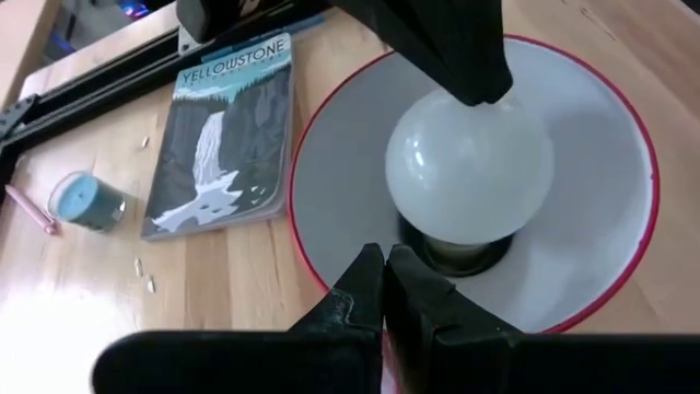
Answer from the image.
What length does the small teal jar have (cm)? Round it. 7 centimetres.
Can you tell how far the white lightbulb is from the camera (cm)? Round it. 12 centimetres.
Measure the width of the small teal jar from the image. I need it in cm. Round it. 5 centimetres.
how far away is the small teal jar from the camera in this shot
I need it in cm. Round it. 33 centimetres.
I'm wondering how far the white lightbulb @ (470,164) is from the Yellowstone booklet @ (223,130). I need it in cm. Round it. 30 centimetres.
